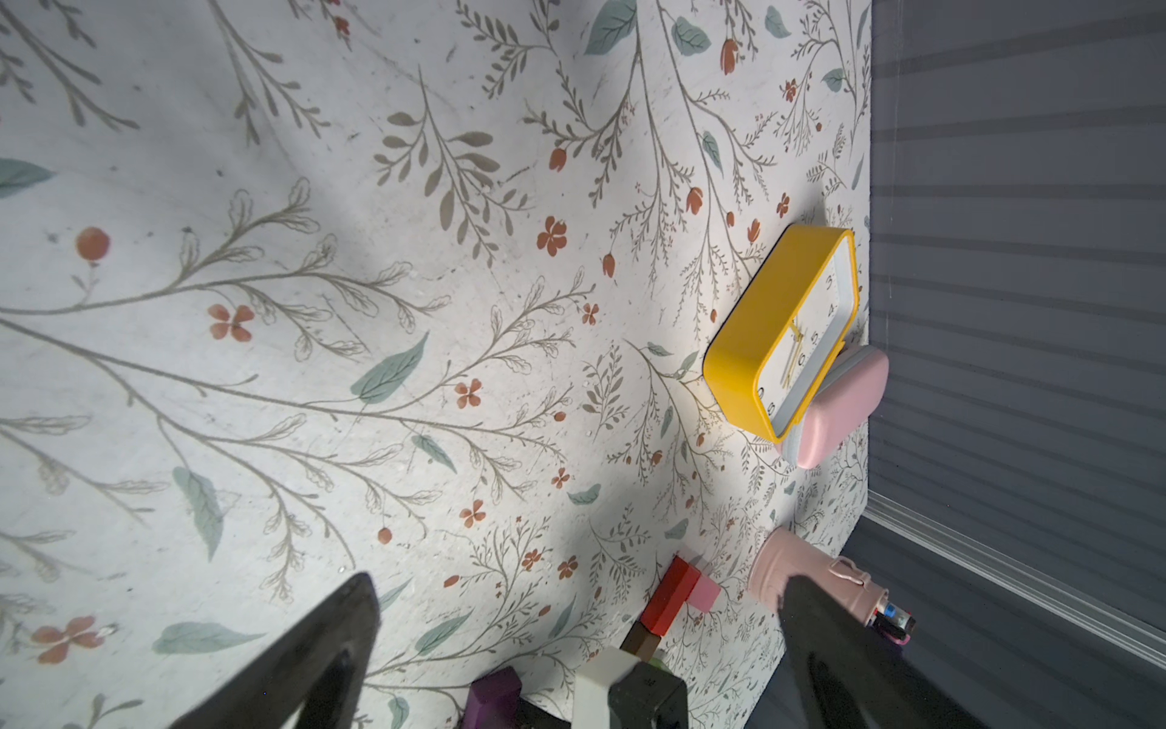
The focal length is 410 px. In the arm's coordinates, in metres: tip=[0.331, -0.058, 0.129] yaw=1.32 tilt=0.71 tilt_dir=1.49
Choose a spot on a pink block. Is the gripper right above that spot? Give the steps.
Pink block: pixel (706, 590)
Where the gripper would land: (413, 417)
Gap right in the picture ≈ 0.227 m
Gap up in the picture ≈ -0.237 m
Picture right, in the arm's axes = (cos(yaw), sin(yaw)) = (cos(1.32), sin(1.32)) = (0.248, 0.969)
Picture up, in the arm's axes = (-sin(yaw), cos(yaw)) = (-0.969, 0.248)
Move = gap right · picture right + gap up · picture up = 0.227 · (0.248, 0.969) + (-0.237) · (-0.969, 0.248) = (0.286, 0.161) m
Target = tip + move = (0.331, -0.058) + (0.286, 0.161) = (0.617, 0.103) m
Length of the move = √(0.286² + 0.161²) = 0.328 m
Lined up (within 0.02 m)? 0.328 ≥ 0.02, so no
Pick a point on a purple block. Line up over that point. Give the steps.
Purple block: pixel (492, 705)
Where the gripper would land: (413, 417)
Gap right in the picture ≈ 0.014 m
Gap up in the picture ≈ -0.173 m
Picture right, in the arm's axes = (cos(yaw), sin(yaw)) = (cos(1.32), sin(1.32)) = (0.248, 0.969)
Picture up, in the arm's axes = (-sin(yaw), cos(yaw)) = (-0.969, 0.248)
Move = gap right · picture right + gap up · picture up = 0.014 · (0.248, 0.969) + (-0.173) · (-0.969, 0.248) = (0.171, -0.029) m
Target = tip + move = (0.331, -0.058) + (0.171, -0.029) = (0.502, -0.087) m
Length of the move = √(0.171² + (-0.029)²) = 0.173 m
Lined up before the move (within 0.02 m)? 0.173 ≥ 0.02, so no
